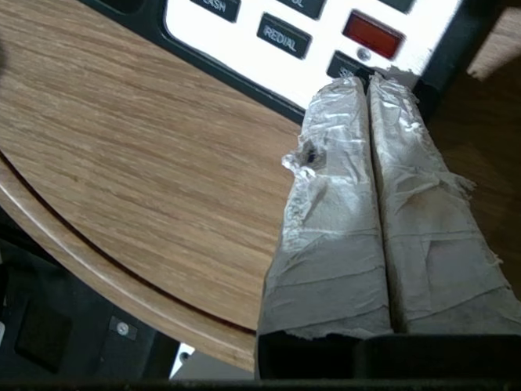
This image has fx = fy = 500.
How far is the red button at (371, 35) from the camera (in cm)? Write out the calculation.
True size ≈ 1.4 cm
Edges: (347, 23), (397, 48)
Apparent size = √((397 - 347)² + (48 - 23)²) = 56 px
Depth = focal length · true size / apparent size = 500 · 1.4 / 56 = 12.5 cm
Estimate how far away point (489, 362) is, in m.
0.06
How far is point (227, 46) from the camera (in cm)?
14.1
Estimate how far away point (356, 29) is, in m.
0.12
